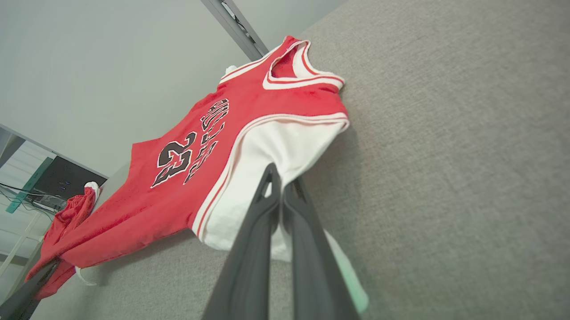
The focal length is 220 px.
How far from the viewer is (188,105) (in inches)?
31.09

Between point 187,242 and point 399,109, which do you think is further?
point 187,242

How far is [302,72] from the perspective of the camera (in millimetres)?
235

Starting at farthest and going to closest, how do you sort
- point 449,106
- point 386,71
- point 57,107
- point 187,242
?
point 57,107, point 187,242, point 386,71, point 449,106

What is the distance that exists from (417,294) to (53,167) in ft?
8.691

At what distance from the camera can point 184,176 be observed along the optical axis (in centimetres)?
25.2

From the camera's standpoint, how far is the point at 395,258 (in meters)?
0.115

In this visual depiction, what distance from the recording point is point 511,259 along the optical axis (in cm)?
9.0

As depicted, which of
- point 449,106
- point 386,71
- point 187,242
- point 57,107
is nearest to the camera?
point 449,106

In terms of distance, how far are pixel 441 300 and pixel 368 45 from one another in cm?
22.0

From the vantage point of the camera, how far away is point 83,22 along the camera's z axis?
22.74 inches

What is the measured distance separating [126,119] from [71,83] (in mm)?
193

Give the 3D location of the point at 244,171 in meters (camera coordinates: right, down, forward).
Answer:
(-0.025, 0.009, 0.140)

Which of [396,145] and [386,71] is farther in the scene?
[386,71]

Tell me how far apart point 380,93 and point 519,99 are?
0.083 meters

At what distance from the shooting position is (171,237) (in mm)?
230

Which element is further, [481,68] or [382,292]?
[481,68]

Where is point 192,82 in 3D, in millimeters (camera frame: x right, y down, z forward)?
(-306, -251, 726)

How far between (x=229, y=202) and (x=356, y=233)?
81 mm

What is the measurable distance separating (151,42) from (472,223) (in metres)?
0.802

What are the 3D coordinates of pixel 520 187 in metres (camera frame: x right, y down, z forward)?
(0.115, 0.015, 0.100)

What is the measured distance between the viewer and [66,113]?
0.799 meters

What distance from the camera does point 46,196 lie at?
1.690 meters
